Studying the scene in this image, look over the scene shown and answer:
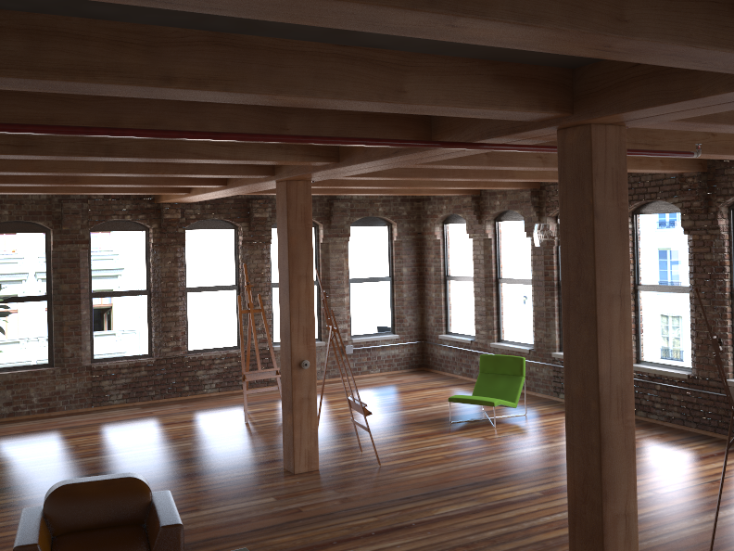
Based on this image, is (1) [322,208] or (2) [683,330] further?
(1) [322,208]

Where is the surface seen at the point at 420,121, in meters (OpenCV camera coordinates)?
(0.39, -1.11, 5.90)

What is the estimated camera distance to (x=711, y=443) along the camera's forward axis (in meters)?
9.47

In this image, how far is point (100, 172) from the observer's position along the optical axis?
765 cm

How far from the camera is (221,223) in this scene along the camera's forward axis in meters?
13.4

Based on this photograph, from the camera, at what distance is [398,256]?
14985 mm

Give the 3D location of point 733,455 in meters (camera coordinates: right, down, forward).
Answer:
(3.95, 1.94, 8.95)

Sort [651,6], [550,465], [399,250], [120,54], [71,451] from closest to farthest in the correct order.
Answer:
[651,6], [120,54], [550,465], [71,451], [399,250]

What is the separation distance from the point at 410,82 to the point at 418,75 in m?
0.06

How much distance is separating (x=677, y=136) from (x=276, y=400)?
24.9 ft

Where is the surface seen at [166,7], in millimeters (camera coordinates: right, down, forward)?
(-576, -767, 2320)

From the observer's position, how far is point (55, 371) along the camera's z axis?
1212 cm

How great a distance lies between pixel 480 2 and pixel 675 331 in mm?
8787

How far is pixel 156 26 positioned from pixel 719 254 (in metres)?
8.00

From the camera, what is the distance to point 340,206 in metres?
14.1

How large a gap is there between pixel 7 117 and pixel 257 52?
1.73 meters

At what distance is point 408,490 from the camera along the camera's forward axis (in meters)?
8.08

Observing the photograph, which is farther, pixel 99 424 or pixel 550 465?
pixel 99 424

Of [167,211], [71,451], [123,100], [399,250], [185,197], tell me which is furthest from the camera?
[399,250]

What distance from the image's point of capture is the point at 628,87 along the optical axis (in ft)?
14.2

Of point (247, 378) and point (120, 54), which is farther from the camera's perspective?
point (247, 378)

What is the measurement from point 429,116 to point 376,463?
449cm

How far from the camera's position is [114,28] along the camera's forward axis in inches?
134
